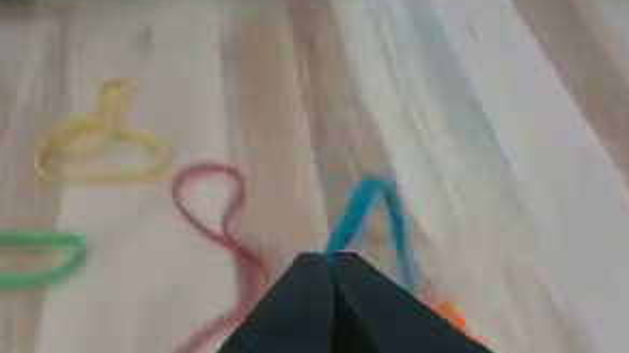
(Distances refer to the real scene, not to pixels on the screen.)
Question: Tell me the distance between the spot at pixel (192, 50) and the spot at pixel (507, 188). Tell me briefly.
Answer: Best guess: 8.3 inches.

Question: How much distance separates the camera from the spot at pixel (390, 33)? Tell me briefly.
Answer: About 16.3 inches.

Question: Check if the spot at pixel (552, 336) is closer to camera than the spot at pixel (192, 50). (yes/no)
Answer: Yes.

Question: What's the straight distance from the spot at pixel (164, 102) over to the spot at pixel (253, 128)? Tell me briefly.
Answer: Just about 2.4 inches.

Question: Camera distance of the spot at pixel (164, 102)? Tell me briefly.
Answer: The spot at pixel (164, 102) sits about 15.5 inches away.

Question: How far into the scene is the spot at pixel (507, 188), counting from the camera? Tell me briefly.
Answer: Around 12.7 inches.

